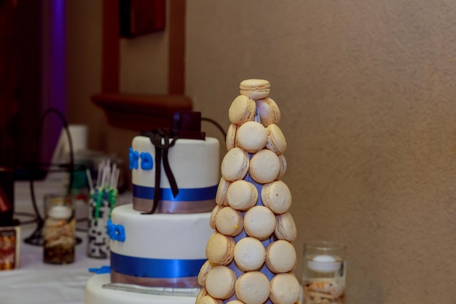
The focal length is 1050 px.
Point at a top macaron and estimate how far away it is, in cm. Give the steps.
Pixel: (255, 89)
Edge pixels: (239, 87), (269, 90)
Apparent size = √((269 - 239)² + (90 - 87)²) = 30 px
Actual size ≈ 4.3 cm
Distance from the camera = focal length · actual size / apparent size = 1050 · 4.3 / 30 = 150.5 cm
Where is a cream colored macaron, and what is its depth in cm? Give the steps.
Pixel: (259, 222)
Edge pixels: (256, 206), (262, 239)
Apparent size = √((262 - 256)² + (239 - 206)²) = 34 px
Actual size ≈ 4.7 cm
Distance from the camera = focal length · actual size / apparent size = 1050 · 4.7 / 34 = 145.1 cm
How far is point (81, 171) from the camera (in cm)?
284.2
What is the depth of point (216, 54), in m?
2.364
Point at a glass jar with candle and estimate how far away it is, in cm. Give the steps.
Pixel: (59, 229)
Edge pixels: (59, 194), (59, 263)
Apparent size = 263 - 194 = 69 px
Actual size ≈ 14.2 cm
Distance from the camera = focal length · actual size / apparent size = 1050 · 14.2 / 69 = 216.1 cm
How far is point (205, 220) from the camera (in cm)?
171.7
